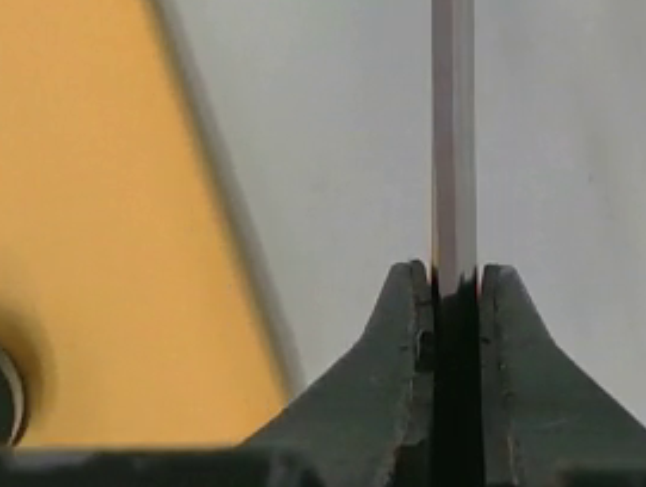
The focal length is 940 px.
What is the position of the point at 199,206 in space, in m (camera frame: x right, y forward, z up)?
(-0.038, 0.306, 0.012)

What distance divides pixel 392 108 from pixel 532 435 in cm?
20.6

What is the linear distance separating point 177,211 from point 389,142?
75 mm

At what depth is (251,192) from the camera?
0.300 m

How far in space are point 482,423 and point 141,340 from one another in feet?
0.809

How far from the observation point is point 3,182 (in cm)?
33.4

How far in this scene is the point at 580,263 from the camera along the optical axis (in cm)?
26.4

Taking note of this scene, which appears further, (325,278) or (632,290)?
(325,278)

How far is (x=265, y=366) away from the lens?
304mm

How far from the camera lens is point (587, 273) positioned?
0.264 metres

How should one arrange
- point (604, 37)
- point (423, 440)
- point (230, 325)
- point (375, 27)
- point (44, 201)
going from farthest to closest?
point (44, 201) → point (230, 325) → point (375, 27) → point (604, 37) → point (423, 440)

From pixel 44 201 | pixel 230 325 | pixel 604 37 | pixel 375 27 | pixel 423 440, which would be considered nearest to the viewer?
pixel 423 440

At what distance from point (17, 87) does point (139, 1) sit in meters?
0.056

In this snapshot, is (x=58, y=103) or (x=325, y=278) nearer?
(x=325, y=278)

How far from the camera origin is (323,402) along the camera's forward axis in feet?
0.307

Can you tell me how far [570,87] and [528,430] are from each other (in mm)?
193

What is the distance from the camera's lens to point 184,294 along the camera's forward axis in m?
0.313

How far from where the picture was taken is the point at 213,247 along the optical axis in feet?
1.005

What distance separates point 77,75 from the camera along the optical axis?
317 millimetres

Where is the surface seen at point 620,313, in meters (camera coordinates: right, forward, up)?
(0.086, 0.262, -0.021)

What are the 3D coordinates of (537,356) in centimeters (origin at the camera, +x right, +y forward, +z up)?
(2.4, 10.2, -1.3)

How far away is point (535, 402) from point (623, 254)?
182mm
